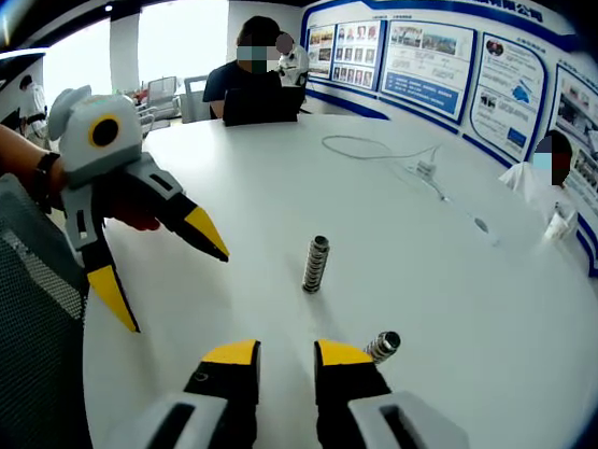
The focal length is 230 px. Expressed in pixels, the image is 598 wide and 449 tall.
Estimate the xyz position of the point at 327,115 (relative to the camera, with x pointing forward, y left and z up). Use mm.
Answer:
(791, -112, 415)

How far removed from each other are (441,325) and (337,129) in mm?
601

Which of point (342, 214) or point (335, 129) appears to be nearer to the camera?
point (342, 214)

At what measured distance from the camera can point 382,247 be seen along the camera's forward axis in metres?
0.25

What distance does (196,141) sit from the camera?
0.48 m

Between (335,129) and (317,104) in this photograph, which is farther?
(317,104)

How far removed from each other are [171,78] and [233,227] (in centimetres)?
346.3

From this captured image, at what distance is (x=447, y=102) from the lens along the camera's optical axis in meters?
1.63

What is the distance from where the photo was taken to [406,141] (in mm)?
671

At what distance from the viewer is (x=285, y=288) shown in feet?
0.65

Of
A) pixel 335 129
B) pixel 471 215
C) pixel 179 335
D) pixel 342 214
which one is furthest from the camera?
pixel 335 129

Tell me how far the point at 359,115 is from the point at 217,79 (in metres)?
2.57

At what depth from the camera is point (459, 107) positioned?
152.3cm

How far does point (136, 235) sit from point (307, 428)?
0.27 metres

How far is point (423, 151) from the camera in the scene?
2.022 ft

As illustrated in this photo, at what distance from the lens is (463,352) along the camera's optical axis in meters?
0.15

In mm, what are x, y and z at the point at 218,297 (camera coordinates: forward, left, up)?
(180, 69, -63)

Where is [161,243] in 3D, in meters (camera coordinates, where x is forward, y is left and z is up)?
(0.219, 0.152, -0.020)

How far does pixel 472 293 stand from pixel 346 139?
1.575 feet

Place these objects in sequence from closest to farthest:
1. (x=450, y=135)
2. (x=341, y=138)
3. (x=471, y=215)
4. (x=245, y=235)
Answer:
(x=245, y=235) → (x=471, y=215) → (x=341, y=138) → (x=450, y=135)

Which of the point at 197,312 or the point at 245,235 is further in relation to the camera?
the point at 245,235

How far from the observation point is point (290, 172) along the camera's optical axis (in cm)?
37.2

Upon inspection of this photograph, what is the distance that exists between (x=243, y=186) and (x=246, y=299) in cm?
18.9
